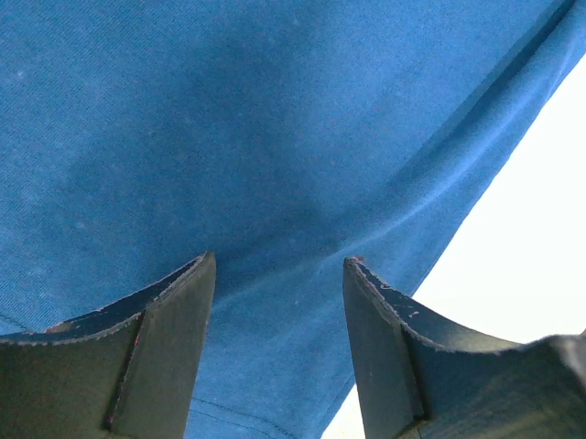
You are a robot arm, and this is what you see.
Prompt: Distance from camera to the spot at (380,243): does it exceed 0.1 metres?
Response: yes

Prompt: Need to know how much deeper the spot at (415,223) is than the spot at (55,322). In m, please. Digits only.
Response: 0.041

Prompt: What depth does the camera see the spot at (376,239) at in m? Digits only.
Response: 0.175

